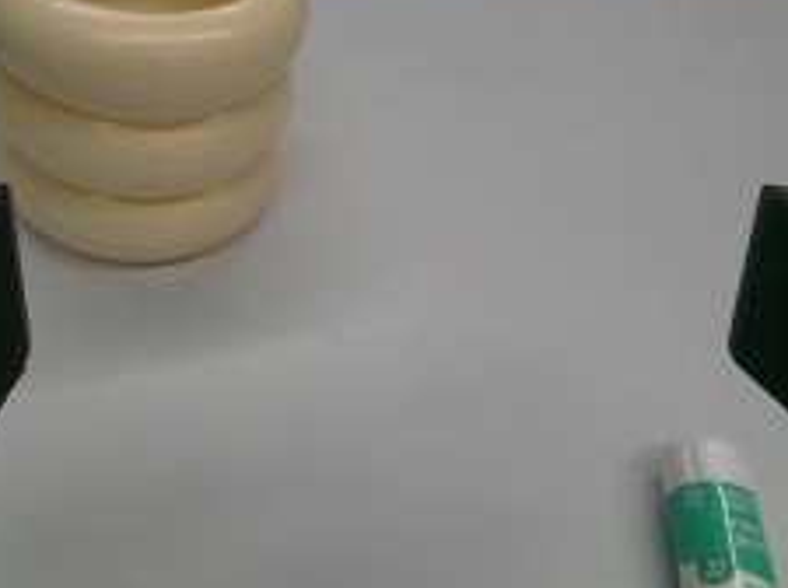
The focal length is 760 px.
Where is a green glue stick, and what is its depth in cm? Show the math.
Pixel: (719, 540)
Edge pixels: (672, 545), (761, 528)
Apparent span = √((761 - 672)² + (545 - 528)²) = 91 px
Physical span ≈ 2.5 cm
Depth = focal length · physical span / apparent span = 760 · 2.5 / 91 = 20.9 cm
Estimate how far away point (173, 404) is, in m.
0.236
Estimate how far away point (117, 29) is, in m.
0.202
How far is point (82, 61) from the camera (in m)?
0.203
